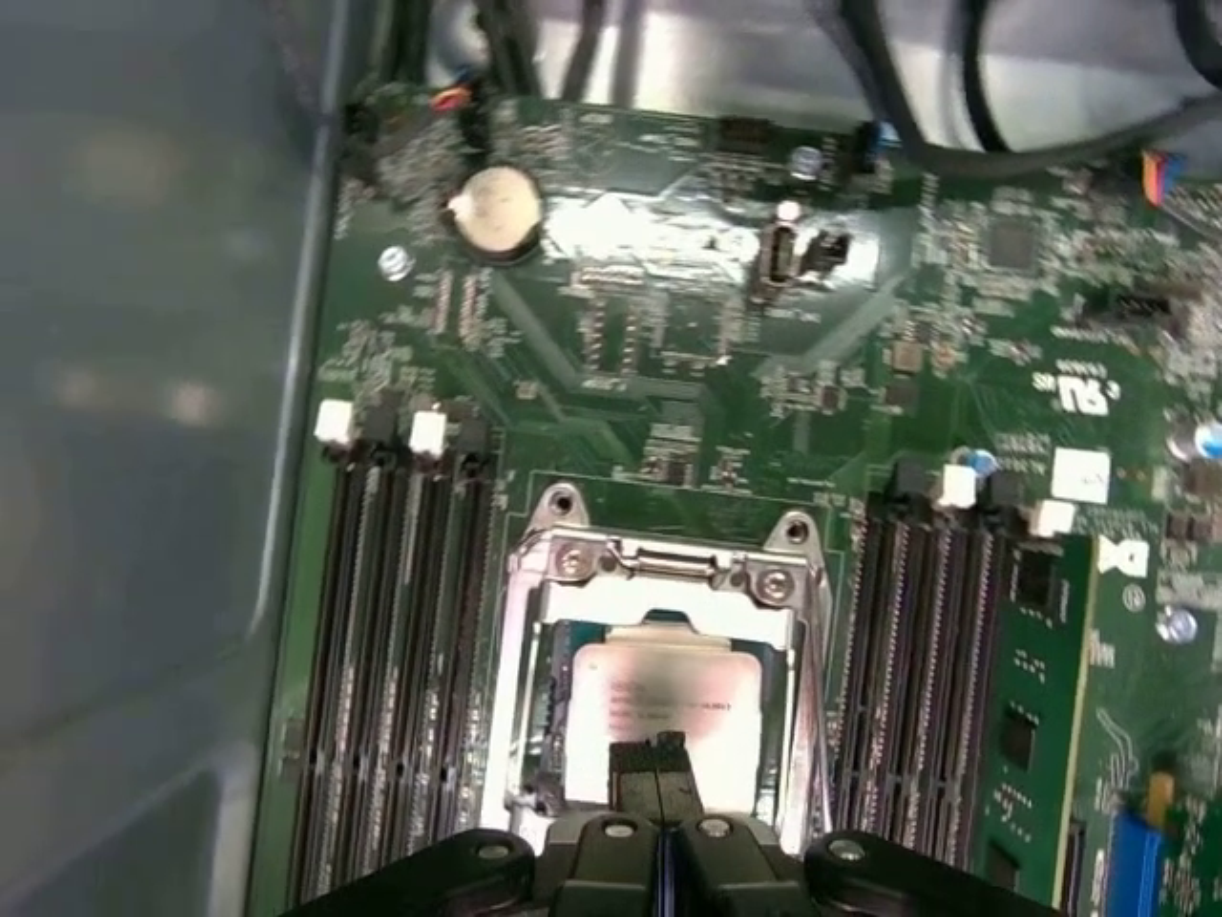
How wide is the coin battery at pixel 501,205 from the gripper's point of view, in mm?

22 mm

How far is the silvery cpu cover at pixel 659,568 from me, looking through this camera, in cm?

17.4 cm

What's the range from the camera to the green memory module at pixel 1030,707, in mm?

159 mm

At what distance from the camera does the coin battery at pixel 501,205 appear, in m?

0.175 m

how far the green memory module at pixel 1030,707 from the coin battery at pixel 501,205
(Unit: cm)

16.0 cm

